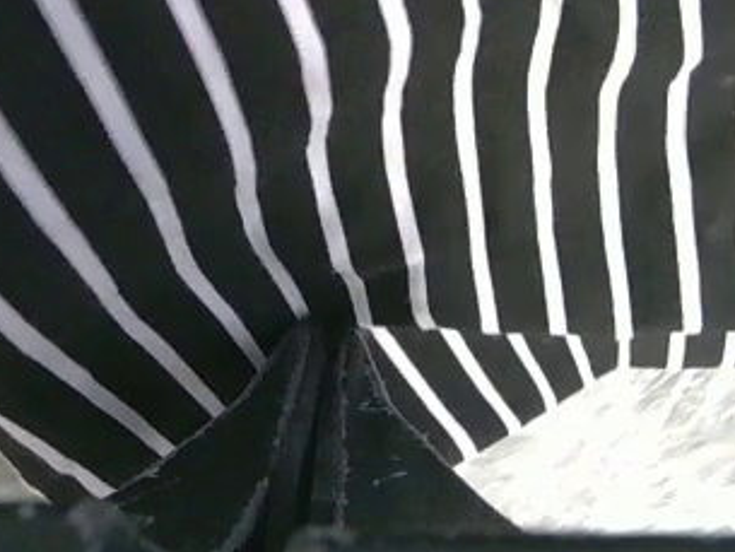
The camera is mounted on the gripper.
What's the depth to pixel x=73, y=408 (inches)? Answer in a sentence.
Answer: From the lens, pixel x=73, y=408 is about 5.3 inches away.
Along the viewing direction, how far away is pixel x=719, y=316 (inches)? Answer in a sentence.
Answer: The estimated depth of pixel x=719, y=316 from the camera is 7.0 inches.
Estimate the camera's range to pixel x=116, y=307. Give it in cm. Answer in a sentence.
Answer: Pixel x=116, y=307 lies at roughly 12.5 centimetres from the camera.
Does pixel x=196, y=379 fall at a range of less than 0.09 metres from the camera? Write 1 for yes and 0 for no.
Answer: 0
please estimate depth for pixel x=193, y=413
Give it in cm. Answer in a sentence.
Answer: Measured from the camera, pixel x=193, y=413 is 14.7 centimetres away.
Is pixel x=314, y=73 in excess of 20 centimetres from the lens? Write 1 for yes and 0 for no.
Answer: 0
